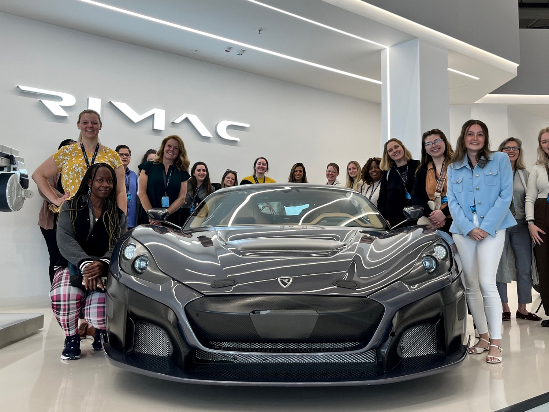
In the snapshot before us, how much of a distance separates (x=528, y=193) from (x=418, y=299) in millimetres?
2511

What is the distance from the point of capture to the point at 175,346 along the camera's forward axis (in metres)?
1.99

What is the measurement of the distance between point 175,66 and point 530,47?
6.58 metres

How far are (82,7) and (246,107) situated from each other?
115 inches

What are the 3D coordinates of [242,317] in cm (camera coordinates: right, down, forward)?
(-13, 45, 195)

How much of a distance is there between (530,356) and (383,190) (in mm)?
1926

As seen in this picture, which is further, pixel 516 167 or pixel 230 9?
pixel 230 9

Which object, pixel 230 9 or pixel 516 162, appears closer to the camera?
pixel 516 162

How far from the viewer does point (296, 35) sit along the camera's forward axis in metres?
6.24

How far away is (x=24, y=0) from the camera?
5277 mm

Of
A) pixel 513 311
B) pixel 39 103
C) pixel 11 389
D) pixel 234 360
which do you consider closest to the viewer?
pixel 234 360

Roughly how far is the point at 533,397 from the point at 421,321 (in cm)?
63

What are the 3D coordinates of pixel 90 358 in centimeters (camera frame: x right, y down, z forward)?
(-111, 92, 294)

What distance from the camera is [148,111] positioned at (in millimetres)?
6663

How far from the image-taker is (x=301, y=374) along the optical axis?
1907mm

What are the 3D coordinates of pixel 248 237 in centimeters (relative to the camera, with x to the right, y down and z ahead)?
(-14, 16, 252)

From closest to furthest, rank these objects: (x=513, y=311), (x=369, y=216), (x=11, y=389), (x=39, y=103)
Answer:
(x=11, y=389) → (x=369, y=216) → (x=513, y=311) → (x=39, y=103)

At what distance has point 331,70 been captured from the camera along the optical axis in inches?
303

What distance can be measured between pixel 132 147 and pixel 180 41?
5.07ft

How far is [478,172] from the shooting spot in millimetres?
3021

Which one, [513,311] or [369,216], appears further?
[513,311]

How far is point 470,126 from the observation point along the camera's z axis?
306 cm

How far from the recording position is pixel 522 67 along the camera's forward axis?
358 inches
